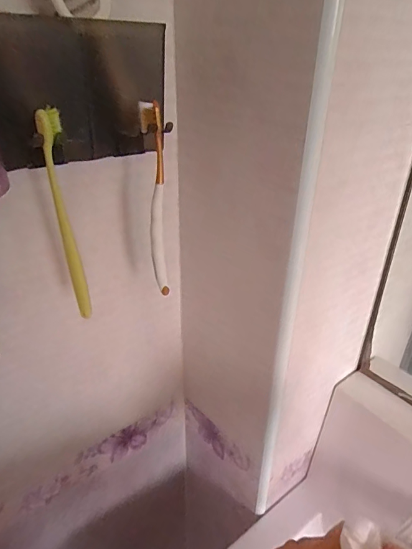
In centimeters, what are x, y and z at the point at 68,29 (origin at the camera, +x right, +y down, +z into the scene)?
(-10.0, -17.9, 28.7)

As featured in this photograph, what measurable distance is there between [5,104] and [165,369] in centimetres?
41.9

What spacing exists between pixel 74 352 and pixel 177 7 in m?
0.40

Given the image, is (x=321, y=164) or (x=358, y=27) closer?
(x=358, y=27)

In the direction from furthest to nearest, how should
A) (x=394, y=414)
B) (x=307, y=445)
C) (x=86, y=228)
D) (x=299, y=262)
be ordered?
1. (x=307, y=445)
2. (x=394, y=414)
3. (x=86, y=228)
4. (x=299, y=262)

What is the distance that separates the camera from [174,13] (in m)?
0.39

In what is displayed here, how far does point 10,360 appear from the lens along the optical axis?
43.8 centimetres

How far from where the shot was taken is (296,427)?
0.54 metres

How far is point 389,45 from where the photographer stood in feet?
1.04

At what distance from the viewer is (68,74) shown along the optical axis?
300 millimetres

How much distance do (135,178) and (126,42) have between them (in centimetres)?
14.6

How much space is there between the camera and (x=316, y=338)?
467mm

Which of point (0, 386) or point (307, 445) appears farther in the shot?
point (307, 445)

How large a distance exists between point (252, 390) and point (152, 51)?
389 millimetres

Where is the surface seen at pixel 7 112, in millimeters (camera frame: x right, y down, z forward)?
(-138, -112, 273)

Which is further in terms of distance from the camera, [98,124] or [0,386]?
[0,386]

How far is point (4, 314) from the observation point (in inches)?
16.04

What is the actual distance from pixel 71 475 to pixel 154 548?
27.9cm

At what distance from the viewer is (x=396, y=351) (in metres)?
0.69

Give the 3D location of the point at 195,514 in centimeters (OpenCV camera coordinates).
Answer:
(-2.0, 45.8, 75.1)

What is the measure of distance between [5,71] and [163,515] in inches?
29.97

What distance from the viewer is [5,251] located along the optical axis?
37.5 cm

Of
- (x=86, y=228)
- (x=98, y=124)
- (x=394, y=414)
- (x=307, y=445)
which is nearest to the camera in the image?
(x=98, y=124)
